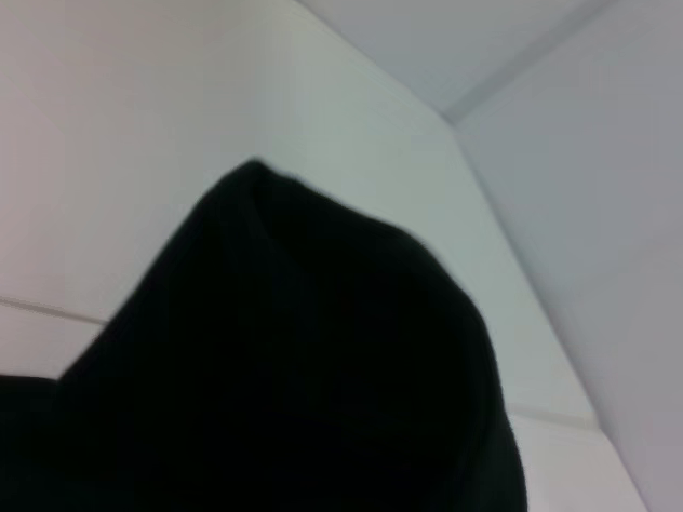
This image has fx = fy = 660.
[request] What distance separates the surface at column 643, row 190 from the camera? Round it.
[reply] Depth: 34 in.
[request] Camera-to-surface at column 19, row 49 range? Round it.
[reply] Looks like 16 in.
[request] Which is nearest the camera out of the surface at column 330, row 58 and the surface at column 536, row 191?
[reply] the surface at column 330, row 58
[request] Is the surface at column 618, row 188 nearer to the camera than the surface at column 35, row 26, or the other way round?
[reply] Pretty sure it's the surface at column 35, row 26.
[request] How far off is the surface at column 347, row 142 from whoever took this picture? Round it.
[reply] 28 in, roughly.
